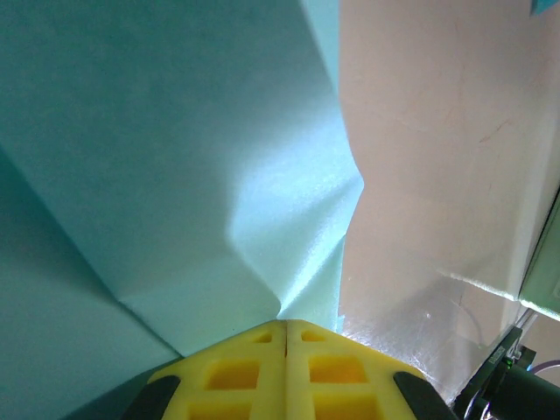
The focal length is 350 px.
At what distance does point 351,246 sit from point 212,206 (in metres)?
0.05

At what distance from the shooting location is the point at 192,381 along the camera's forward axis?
6.2 cm

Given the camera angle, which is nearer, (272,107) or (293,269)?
(272,107)

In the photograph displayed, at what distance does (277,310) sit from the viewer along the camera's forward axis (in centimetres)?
8.9

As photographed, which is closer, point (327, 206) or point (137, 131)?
point (137, 131)

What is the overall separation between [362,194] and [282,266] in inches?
1.34

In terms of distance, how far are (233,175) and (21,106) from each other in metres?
0.03

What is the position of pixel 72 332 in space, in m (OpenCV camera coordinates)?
(-0.034, 0.020, 0.055)

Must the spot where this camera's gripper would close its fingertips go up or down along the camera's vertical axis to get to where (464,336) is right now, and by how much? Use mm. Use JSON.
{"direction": "down", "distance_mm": 60}

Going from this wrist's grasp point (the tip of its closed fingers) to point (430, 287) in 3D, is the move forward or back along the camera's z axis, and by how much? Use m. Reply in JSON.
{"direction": "forward", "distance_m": 0.075}

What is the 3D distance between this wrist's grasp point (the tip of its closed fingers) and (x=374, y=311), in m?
0.05

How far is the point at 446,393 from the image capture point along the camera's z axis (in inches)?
11.03

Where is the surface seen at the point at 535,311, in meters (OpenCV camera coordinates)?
(0.391, 0.157, 0.523)

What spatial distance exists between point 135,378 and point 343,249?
6.2cm

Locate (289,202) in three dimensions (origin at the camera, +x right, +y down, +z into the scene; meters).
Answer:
(0.002, -0.002, 0.079)

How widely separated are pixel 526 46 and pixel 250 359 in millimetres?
185

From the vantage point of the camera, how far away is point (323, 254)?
3.72 inches

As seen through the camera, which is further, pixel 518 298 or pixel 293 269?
pixel 518 298

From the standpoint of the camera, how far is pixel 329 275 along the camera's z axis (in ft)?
0.33

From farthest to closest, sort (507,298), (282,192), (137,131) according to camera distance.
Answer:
(507,298)
(282,192)
(137,131)

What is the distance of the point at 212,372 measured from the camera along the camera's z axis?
0.07m

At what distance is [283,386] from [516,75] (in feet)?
0.59

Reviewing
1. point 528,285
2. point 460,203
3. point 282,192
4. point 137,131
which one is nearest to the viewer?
point 137,131

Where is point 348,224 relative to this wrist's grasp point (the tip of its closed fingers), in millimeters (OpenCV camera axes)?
(18, -31, 6)

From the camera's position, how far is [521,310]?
17.17 inches

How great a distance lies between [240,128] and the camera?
6.3 cm

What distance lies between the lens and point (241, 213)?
2.78 inches
